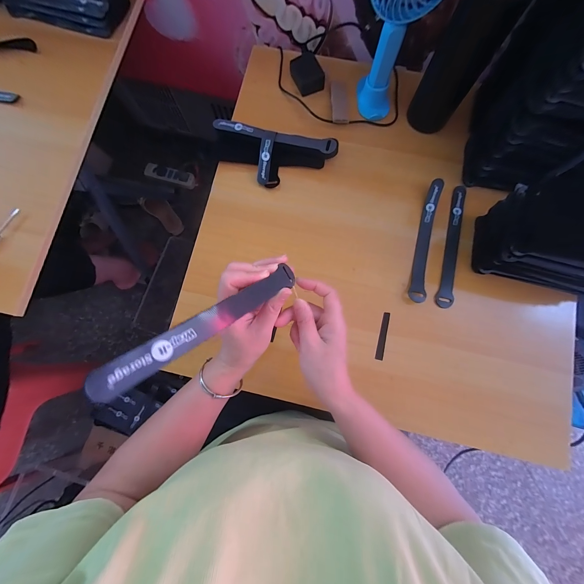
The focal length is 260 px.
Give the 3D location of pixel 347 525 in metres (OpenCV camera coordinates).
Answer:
(0.040, 0.168, 0.184)

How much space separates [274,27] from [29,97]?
0.458m

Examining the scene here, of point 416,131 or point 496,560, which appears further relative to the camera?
point 416,131

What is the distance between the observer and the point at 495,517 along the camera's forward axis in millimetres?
878

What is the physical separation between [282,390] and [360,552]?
8.98 inches

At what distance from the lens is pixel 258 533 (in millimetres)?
179

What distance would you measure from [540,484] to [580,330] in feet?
2.655

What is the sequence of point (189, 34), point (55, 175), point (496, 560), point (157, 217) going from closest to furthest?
point (496, 560), point (55, 175), point (189, 34), point (157, 217)

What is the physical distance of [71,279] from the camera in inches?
25.51

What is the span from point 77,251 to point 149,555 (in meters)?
0.711

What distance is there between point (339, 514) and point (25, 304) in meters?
0.488

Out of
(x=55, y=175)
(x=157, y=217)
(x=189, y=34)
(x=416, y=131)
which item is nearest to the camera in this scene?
(x=55, y=175)

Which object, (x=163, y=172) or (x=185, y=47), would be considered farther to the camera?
(x=163, y=172)

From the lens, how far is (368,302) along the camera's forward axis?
1.296 ft

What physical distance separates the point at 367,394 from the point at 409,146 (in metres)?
0.425

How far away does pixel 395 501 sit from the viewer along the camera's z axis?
20.6 cm

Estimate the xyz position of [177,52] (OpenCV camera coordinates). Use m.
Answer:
(-0.260, -0.543, 0.582)

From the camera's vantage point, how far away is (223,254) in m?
0.402

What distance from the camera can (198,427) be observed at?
0.293 metres

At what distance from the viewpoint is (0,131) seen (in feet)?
1.402

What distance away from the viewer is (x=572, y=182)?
0.387 meters

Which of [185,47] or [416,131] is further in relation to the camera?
[185,47]

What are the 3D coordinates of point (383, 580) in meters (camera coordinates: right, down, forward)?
(0.057, 0.181, 0.161)
